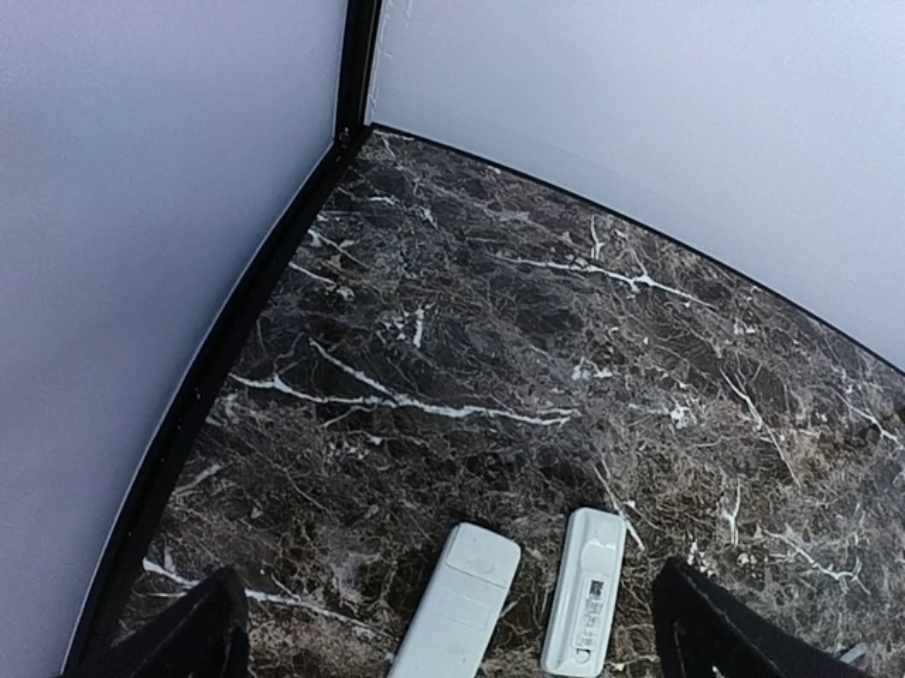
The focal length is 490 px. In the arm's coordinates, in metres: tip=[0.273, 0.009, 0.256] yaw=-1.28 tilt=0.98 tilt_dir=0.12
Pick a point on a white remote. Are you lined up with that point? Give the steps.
White remote: pixel (447, 639)
Going straight down, the gripper lands at: (363, 600)
Error right in the image ≈ 0.055 m
Error up in the image ≈ -0.027 m
Image right, in the arm's axes = (cos(yaw), sin(yaw)) = (cos(-1.28), sin(-1.28)) = (0.287, -0.958)
Image up, in the arm's axes = (-sin(yaw), cos(yaw)) = (0.958, 0.287)
Move = error right · image right + error up · image up = 0.055 · (0.287, -0.958) + (-0.027) · (0.958, 0.287) = (-0.010, -0.060) m
New position = tip + move = (0.273, 0.009) + (-0.010, -0.060) = (0.263, -0.051) m
Distance to move = √((-0.010)² + (-0.060)²) = 0.061 m
Lined up (within 0.02 m)? 0.061 ≥ 0.02, so no
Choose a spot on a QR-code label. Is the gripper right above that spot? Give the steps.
QR-code label: pixel (588, 629)
Going straight down, the gripper lands at: (363, 600)
Error right in the image ≈ 0.158 m
Error up in the image ≈ -0.029 m
Image right, in the arm's axes = (cos(yaw), sin(yaw)) = (cos(-1.28), sin(-1.28)) = (0.287, -0.958)
Image up, in the arm's axes = (-sin(yaw), cos(yaw)) = (0.958, 0.287)
Move = error right · image right + error up · image up = 0.158 · (0.287, -0.958) + (-0.029) · (0.958, 0.287) = (0.018, -0.160) m
New position = tip + move = (0.273, 0.009) + (0.018, -0.160) = (0.291, -0.151) m
Distance to move = √(0.018² + (-0.160)²) = 0.161 m
Lined up (within 0.02 m)? 0.161 ≥ 0.02, so no
